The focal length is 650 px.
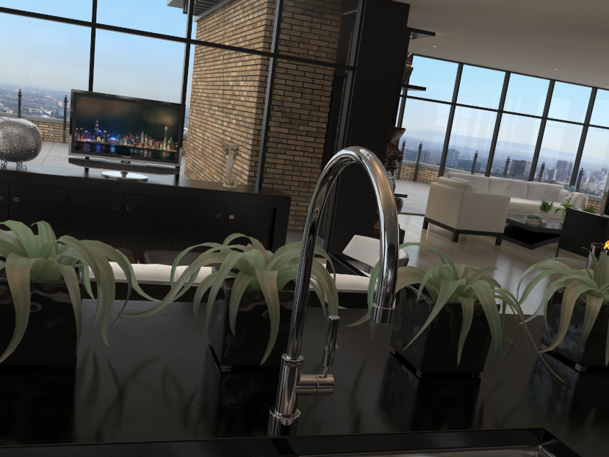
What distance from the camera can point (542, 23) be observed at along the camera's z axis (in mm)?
6874

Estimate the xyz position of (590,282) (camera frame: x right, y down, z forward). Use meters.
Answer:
(0.62, 0.12, 1.39)

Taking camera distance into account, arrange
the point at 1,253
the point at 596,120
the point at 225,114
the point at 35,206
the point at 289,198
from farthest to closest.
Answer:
the point at 596,120
the point at 225,114
the point at 289,198
the point at 35,206
the point at 1,253

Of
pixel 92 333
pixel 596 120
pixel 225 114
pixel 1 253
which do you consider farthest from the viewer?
pixel 596 120

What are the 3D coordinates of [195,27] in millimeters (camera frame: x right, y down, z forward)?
(-1037, -1908, 6374)

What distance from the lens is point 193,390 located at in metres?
1.02

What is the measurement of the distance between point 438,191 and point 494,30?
9.31 ft

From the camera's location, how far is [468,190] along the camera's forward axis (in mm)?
9450

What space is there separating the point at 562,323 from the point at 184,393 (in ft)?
2.54

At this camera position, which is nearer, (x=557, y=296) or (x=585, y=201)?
(x=557, y=296)

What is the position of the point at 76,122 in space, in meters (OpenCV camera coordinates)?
(-1.99, -0.92, 5.76)

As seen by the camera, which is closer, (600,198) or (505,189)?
(505,189)

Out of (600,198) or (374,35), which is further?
(600,198)

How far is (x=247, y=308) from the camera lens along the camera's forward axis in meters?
1.10

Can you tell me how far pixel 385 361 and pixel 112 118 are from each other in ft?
16.7

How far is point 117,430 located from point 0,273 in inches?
15.2

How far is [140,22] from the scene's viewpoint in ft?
20.4

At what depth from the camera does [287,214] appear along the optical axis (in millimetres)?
6200

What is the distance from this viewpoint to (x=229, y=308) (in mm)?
1092

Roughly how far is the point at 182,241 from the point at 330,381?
5.22 m

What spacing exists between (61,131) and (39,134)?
0.55 meters

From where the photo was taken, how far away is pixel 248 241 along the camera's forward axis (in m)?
6.23

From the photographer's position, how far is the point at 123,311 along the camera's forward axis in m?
1.35
